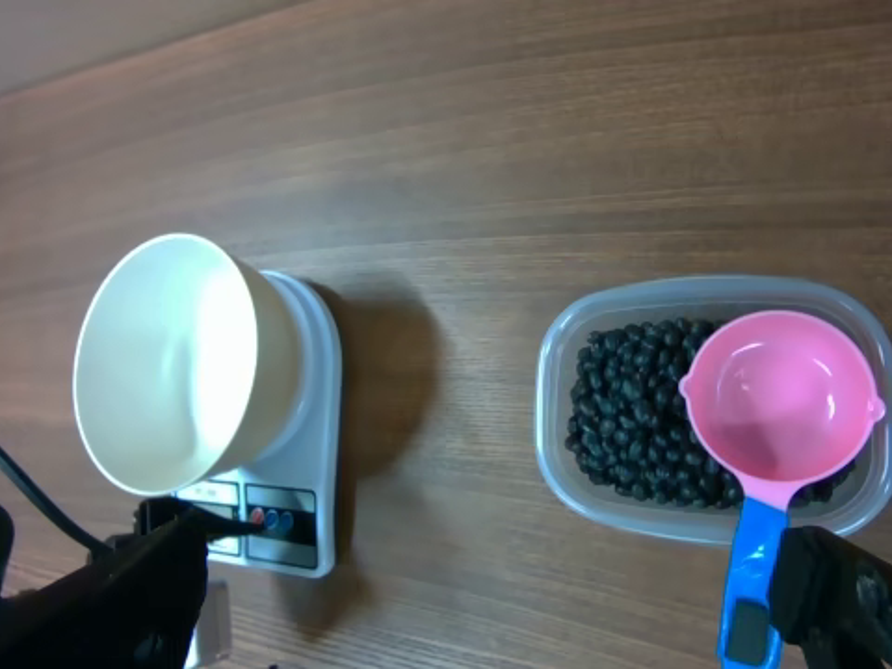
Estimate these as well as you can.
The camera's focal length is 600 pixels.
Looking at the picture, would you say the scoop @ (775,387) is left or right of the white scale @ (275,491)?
Right
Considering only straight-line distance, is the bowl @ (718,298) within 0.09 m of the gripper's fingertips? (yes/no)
No
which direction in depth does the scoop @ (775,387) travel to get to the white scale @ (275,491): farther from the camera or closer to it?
Farther
